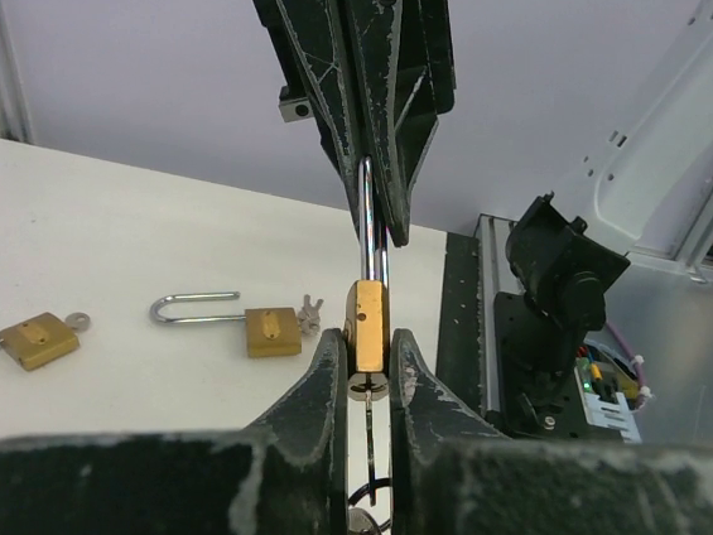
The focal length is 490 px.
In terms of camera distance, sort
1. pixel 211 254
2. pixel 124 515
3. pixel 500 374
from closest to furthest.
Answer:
pixel 124 515
pixel 500 374
pixel 211 254

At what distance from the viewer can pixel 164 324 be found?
0.44 meters

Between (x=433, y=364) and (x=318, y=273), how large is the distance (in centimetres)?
17.0

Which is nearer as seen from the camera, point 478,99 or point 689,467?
point 689,467

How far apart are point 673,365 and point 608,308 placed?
3.75 inches

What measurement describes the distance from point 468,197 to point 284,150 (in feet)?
0.92

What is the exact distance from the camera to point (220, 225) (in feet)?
1.97

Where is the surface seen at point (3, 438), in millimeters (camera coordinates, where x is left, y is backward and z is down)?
(243, -346, 118)

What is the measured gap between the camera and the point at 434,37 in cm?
19.4

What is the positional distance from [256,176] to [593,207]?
535 millimetres

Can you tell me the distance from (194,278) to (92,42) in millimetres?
433

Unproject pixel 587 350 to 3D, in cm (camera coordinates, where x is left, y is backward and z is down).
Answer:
(-23.1, -47.9, 8.3)

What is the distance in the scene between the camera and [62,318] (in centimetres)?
43.2

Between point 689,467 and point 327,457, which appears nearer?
point 689,467

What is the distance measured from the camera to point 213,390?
385 millimetres

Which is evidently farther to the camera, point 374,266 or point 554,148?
point 554,148

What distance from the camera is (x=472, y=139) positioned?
670 millimetres

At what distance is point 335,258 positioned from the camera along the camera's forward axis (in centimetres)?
57.3

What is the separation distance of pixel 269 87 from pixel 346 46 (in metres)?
0.56

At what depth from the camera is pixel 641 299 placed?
57.9 cm

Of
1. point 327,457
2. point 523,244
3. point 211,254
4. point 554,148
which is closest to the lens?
point 327,457

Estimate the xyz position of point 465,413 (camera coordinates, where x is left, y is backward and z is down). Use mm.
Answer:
(-19, -85, 25)

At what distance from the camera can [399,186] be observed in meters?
0.16
